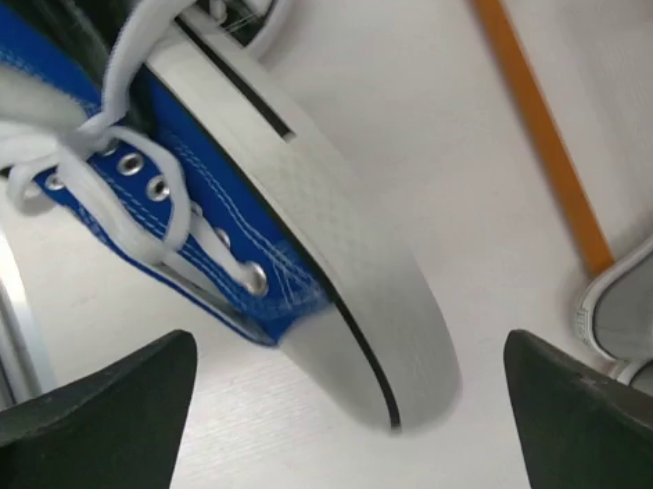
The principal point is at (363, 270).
the fingertips are the origin. camera axes are x forward, y left, z up. where is the blue shoe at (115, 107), in cm? 1.4, 7.1, 6.9
